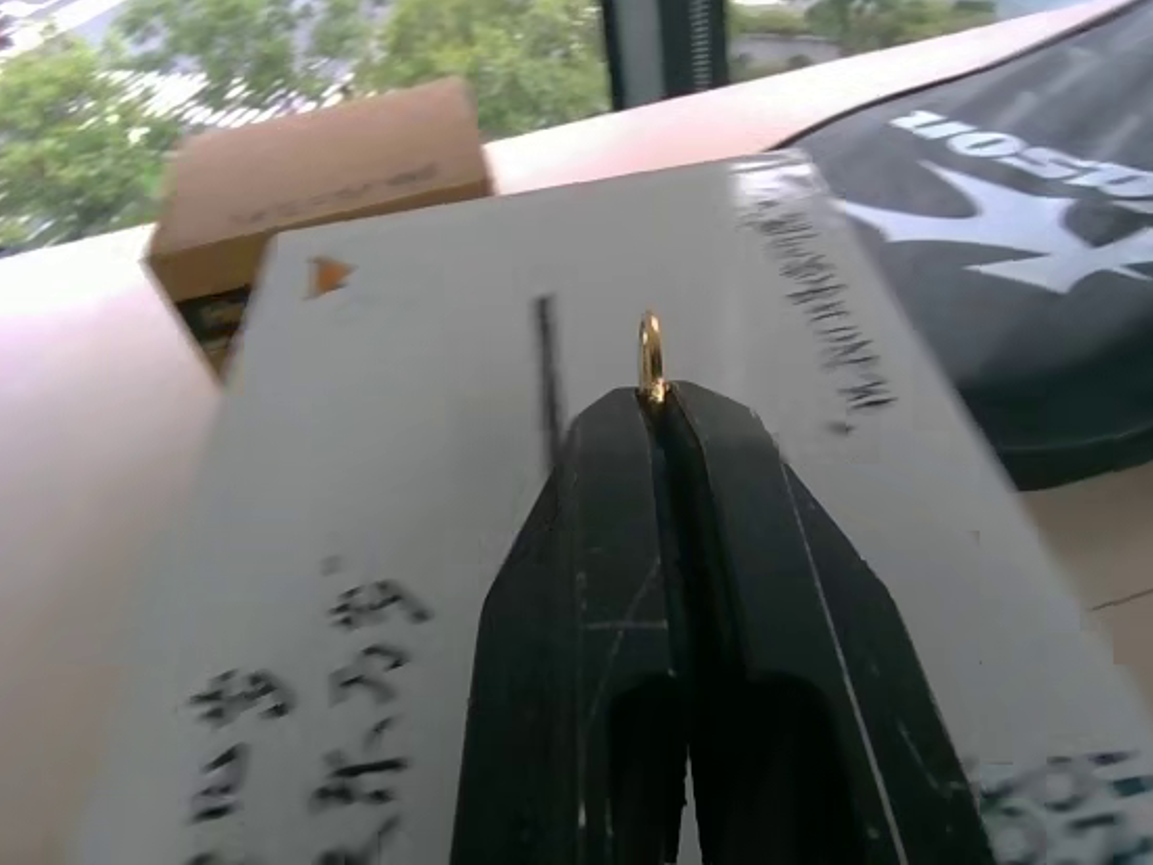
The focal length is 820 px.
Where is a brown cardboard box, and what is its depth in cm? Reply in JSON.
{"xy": [391, 153], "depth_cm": 32.7}
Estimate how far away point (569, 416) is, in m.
0.133
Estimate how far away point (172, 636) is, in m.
0.115
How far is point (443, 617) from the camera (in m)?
0.110
